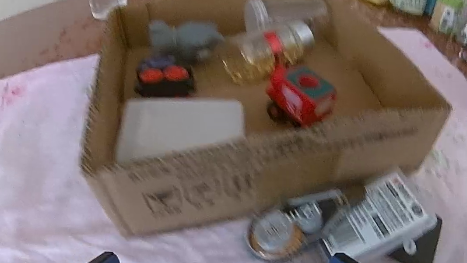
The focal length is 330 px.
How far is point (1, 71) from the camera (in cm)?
37.7
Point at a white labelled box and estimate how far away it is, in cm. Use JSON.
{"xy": [377, 219], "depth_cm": 20.4}
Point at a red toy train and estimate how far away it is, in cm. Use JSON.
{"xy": [300, 97], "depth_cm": 22.2}
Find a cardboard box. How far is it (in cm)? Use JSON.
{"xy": [272, 165], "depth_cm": 19.1}
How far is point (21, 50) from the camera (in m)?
0.411
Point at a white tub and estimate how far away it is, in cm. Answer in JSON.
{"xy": [180, 125], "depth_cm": 21.3}
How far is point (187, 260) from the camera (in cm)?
21.4
